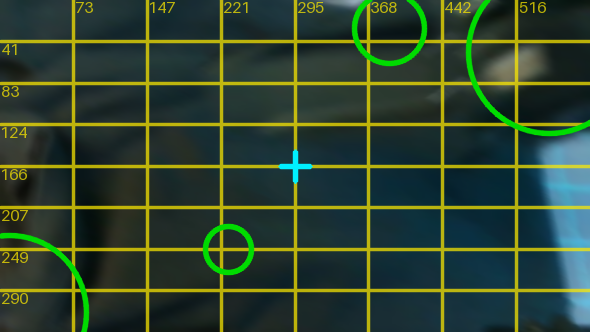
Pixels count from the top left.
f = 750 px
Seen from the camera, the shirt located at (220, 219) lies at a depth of 372mm.
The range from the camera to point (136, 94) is 364mm.
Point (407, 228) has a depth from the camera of 430mm.
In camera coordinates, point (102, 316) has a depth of 319mm.
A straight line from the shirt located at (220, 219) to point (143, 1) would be 117mm long.
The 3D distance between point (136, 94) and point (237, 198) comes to 73mm.
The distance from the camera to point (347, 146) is 426mm.
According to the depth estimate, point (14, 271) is 308mm from the camera.
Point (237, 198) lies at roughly 381mm from the camera.
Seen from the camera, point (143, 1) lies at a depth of 380mm.
